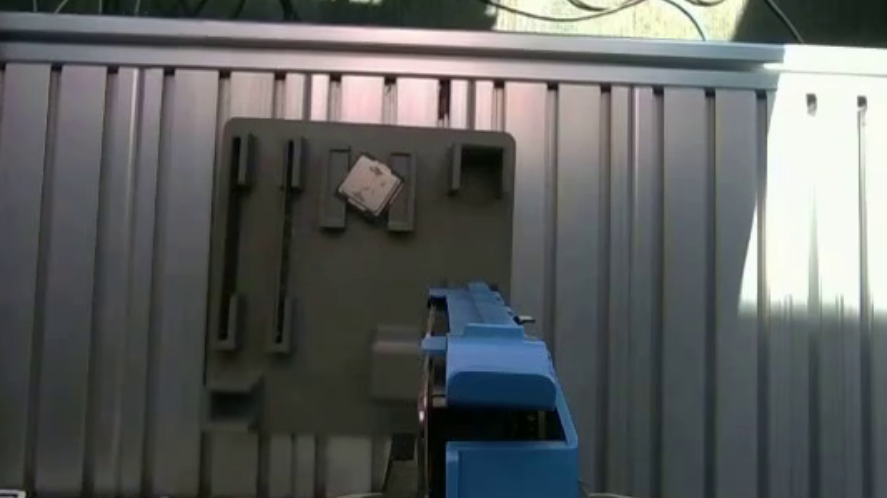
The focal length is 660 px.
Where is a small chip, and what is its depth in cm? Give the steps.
Location: (371, 185)
Opposite edges: (356, 208), (385, 165)
Span in pixels = sqrt((385 - 356)^2 + (208 - 165)^2) = 52 px
True span: about 3.6 cm
Distance from the camera = focal length * true span / span in pixels = 660 * 3.6 / 52 = 45.7 cm
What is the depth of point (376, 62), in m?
0.48
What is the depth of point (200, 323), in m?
0.46
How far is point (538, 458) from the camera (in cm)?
10.5
